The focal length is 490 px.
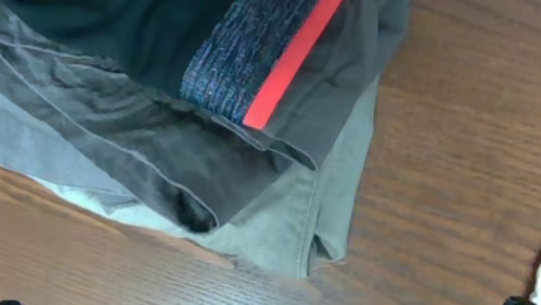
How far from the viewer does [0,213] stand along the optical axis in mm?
333

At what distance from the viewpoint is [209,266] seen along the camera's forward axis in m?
0.319

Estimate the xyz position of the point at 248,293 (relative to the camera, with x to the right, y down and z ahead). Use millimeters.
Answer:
(-14, 92, 316)

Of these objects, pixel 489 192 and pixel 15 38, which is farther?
pixel 489 192

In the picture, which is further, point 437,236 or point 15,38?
point 437,236

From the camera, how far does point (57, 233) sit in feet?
1.079

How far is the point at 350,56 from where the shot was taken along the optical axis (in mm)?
256

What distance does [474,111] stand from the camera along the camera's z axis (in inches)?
12.25

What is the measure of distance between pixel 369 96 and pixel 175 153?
13.0 cm

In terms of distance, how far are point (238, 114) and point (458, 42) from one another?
169mm

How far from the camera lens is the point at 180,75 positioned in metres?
0.229

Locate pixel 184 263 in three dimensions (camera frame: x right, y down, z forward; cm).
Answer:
(-5.7, 7.4, 32.1)

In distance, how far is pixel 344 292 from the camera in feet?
1.022

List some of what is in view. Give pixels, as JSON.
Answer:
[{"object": "red-trimmed band", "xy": [290, 17]}]

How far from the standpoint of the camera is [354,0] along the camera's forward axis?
0.834 feet

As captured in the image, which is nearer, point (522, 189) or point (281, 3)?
point (281, 3)

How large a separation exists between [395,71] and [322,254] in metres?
0.127

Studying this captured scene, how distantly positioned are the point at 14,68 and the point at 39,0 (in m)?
0.043
